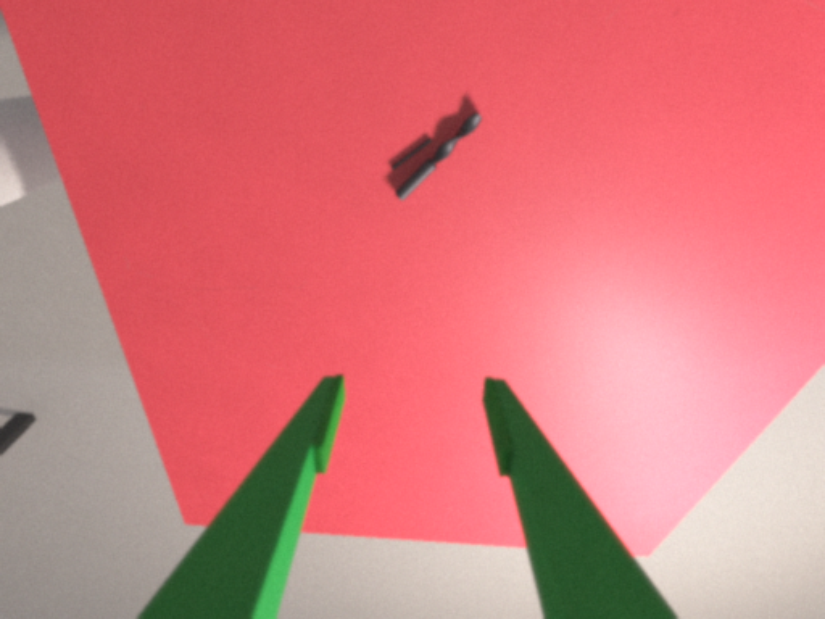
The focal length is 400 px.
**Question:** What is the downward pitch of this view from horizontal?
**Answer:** ~56°

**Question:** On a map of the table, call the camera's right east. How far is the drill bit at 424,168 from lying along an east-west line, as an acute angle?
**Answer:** ~45°

